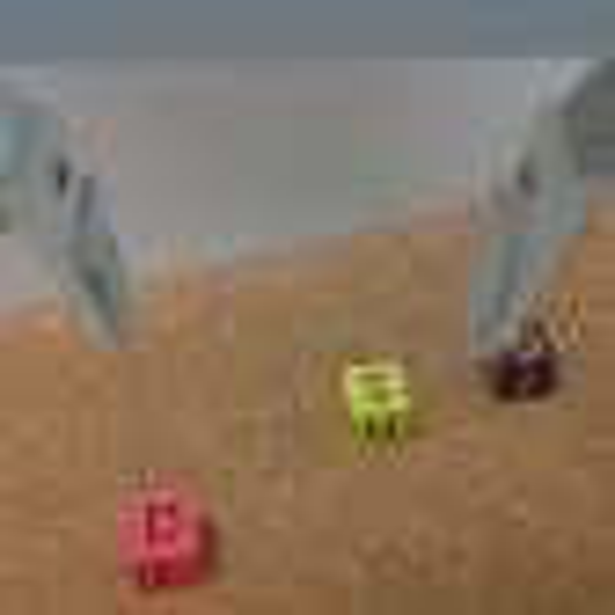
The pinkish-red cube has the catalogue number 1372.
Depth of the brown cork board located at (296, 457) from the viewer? Depth: 45.6 centimetres.
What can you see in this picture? There are two grey gripper fingers and three lettered cubes, one pinkish-red, one yellow and one dark purple, on a brown cork-like surface with a pale grey area behind it.
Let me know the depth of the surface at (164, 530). It's 39.5 centimetres away.
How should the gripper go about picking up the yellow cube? Centre the open jaws over it, line them up with two opposite sides, and close gently.
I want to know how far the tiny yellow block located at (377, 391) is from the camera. It's about 44.8 centimetres away.
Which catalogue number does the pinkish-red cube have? Number 1372
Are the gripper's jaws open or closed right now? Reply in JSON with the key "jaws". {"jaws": "open"}
